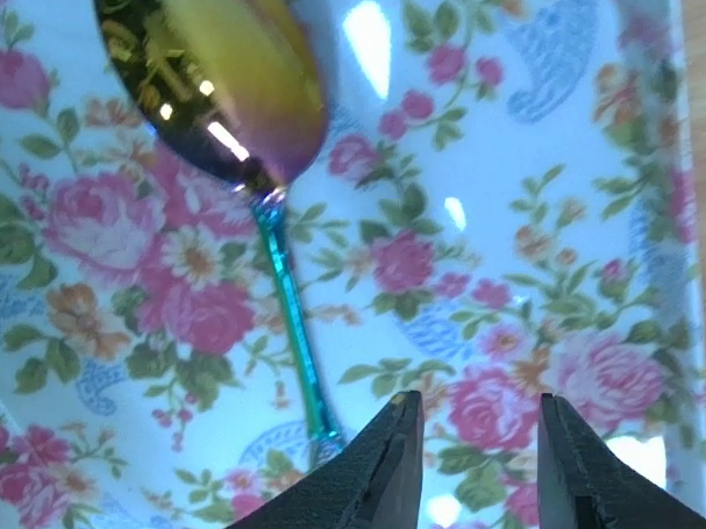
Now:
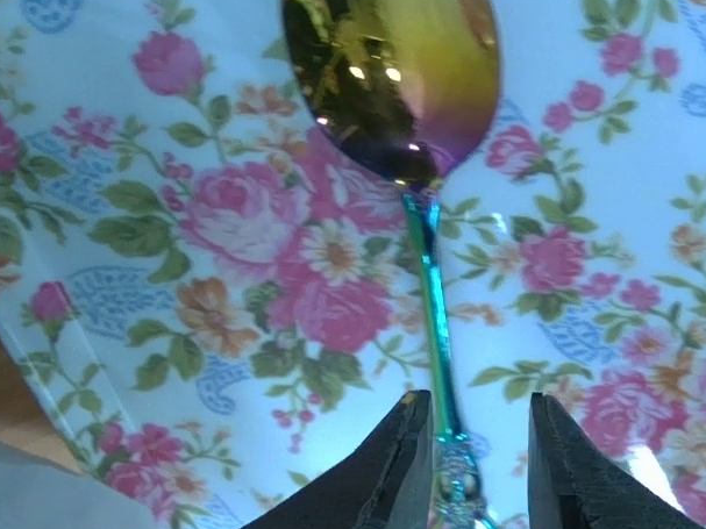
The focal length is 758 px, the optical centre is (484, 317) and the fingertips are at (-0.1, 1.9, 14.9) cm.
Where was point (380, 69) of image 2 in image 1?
[193, 84]
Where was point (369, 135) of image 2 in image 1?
[202, 146]
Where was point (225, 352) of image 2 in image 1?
[99, 355]
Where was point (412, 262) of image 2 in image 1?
[267, 266]
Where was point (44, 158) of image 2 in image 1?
out of view
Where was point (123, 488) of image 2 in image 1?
[9, 489]
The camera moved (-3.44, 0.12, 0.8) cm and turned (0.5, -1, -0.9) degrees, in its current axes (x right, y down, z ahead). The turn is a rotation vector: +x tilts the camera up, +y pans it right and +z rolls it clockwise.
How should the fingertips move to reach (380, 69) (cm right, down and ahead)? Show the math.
In image 1: (193, 84)
Lens distortion: small
Corrected for the turn = (193, 84) rotated by (-0.5, 1, 0.9) degrees = (212, 88)
Parallax in x = 212 − 380 = -168 px
Pixels from centre = 212 − 484 = -272 px
Depth = (focal length × move right − pixels from centre × move ahead) / parallax = (758 × (-3.44) − (-272) × 0.8) / (-168) = (-2607.52 − (-217.6)) / (-168) = -2389.92 / (-168) = 14.2 cm
Right of the camera = (x − centre x) × depth / focal length = (380 − 484) × 14.2 / 758 = -1.9 cm
Down from the camera = (y − centre y) × depth / focal length = (69 − 317) × 14.2 / 758 = -4.6 cm
Offset = (right, down, depth) − fingertips = (-1.9, -4.6, 14.2) − (-0.1, 1.9, 14.9) = (-1.8, -6.5, -0.7) cm
Between the fingers? no
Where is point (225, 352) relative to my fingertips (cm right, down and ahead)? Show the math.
In image 1: (99, 355)
Lens distortion: small
Corrected for the turn = (99, 355) rotated by (-0.5, 1, 0.9) degrees = (115, 355)
Parallax in x = 115 − 225 = -110 px
Pixels from centre = 115 − 484 = -369 px
Depth = (focal length × move right − pixels from centre × move ahead) / parallax = (758 × (-3.44) − (-369) × 0.8) / (-110) = (-2607.52 − (-295.2)) / (-110) = -2312.32 / (-110) = 21.0 cm
Right of the camera = (x − centre x) × depth / focal length = (225 − 484) × 21.0 / 758 = -7.2 cm
Down from the camera = (y − centre y) × depth / focal length = (352 − 317) × 21.0 / 758 = 1.0 cm
Offset = (right, down, depth) − fingertips = (-7.2, 1.0, 21.0) − (-0.1, 1.9, 14.9) = (-7.1, -0.9, 6.1) cm
Between the fingers? no
